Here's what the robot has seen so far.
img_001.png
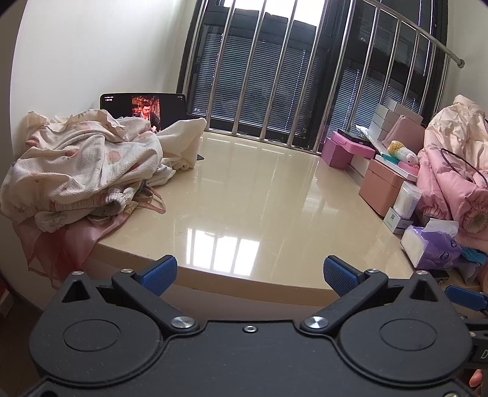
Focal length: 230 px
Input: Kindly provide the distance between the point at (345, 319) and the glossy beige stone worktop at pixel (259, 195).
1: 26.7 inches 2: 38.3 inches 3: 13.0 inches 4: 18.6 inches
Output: 4
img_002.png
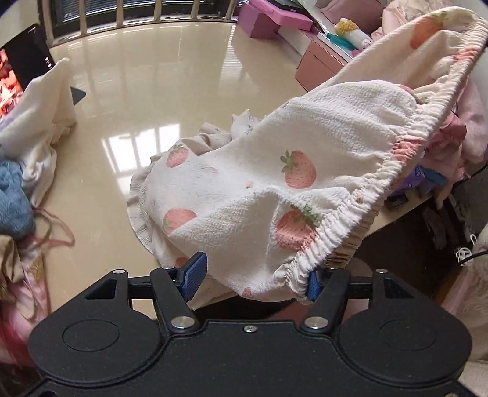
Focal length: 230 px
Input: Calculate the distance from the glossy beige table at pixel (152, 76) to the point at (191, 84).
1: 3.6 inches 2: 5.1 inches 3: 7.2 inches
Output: 1
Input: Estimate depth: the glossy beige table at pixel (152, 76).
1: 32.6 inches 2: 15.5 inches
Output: 2
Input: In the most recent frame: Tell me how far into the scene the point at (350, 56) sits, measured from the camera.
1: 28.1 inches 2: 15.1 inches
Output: 2
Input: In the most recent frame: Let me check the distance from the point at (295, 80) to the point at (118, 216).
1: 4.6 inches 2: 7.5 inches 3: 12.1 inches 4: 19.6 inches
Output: 4
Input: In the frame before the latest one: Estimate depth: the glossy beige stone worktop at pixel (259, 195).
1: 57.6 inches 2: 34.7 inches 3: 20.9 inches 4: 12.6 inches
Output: 3
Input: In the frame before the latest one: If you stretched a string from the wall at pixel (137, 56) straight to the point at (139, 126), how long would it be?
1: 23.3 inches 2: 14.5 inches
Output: 2
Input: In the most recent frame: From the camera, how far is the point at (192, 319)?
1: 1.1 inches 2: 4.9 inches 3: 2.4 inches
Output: 3
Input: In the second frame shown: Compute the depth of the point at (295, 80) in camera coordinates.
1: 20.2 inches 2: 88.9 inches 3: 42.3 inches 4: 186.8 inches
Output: 1
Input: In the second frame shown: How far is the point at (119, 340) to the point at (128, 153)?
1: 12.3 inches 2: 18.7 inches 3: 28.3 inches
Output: 1
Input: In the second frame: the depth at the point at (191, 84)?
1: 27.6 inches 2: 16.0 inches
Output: 2
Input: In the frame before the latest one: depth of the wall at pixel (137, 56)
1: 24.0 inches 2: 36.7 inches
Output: 1
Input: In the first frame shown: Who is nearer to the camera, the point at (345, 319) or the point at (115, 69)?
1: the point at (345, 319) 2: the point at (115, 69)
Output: 1
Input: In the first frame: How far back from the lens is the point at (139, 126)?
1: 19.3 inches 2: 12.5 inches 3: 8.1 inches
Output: 1
